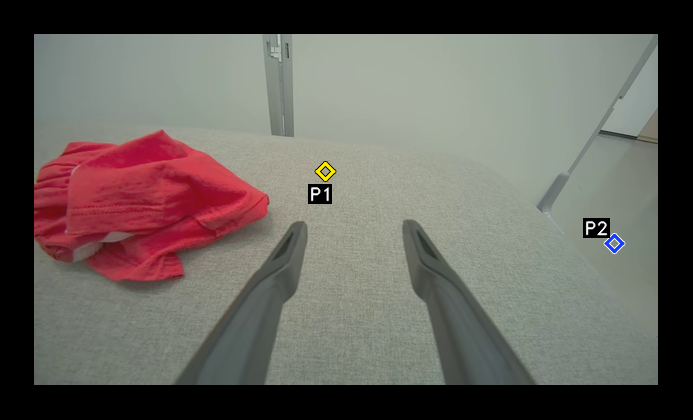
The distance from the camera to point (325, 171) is 33.8 cm.
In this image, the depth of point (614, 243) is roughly 147.5 cm.
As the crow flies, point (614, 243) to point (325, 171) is 213.0 cm.
